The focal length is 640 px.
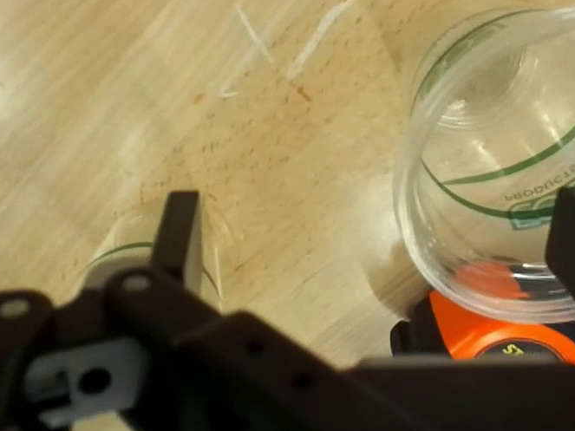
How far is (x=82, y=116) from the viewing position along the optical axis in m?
0.280

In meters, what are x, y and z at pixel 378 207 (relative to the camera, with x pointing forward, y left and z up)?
(0.299, -0.043, 0.004)

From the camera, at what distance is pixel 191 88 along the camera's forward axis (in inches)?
10.73

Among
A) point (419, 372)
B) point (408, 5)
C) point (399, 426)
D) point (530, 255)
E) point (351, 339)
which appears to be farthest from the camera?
point (351, 339)

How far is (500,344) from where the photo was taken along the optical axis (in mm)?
272

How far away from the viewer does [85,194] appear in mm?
298

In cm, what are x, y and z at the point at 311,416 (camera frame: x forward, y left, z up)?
(7.7, -0.3, -2.4)

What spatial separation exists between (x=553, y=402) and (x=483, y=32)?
7.39 inches

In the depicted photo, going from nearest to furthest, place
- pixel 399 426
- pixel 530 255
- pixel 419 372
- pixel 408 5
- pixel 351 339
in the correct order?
1. pixel 399 426
2. pixel 419 372
3. pixel 408 5
4. pixel 530 255
5. pixel 351 339

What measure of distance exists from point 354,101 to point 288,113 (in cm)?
2.9

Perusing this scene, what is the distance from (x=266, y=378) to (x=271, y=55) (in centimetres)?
20.2

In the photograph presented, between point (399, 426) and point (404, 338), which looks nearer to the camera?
point (399, 426)

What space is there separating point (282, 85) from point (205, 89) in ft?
0.110

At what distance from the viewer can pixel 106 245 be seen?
1.022 feet

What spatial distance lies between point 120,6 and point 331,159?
4.39 inches

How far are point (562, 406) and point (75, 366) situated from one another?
0.076 m

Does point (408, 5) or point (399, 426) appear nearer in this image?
point (399, 426)

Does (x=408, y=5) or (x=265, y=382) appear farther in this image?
(x=408, y=5)

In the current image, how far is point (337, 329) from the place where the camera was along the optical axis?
33.3 centimetres

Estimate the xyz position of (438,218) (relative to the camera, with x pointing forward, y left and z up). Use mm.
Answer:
(298, -70, -1)

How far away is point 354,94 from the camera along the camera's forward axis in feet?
0.895

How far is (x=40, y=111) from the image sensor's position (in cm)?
27.9

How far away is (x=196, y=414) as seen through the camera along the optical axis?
0.097m
